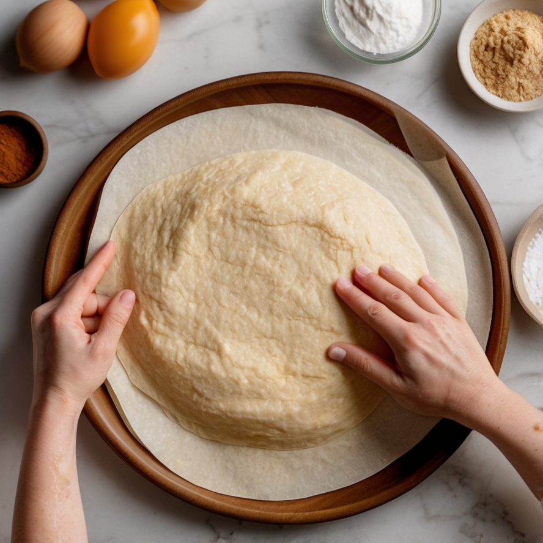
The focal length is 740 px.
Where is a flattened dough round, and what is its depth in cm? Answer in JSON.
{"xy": [254, 295], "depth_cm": 64.1}
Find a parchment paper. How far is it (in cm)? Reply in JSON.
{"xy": [424, 226], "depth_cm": 68.4}
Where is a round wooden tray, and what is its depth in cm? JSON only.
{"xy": [259, 94], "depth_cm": 68.5}
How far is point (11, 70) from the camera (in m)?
0.71
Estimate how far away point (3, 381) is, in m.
0.71
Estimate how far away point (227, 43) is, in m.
0.72
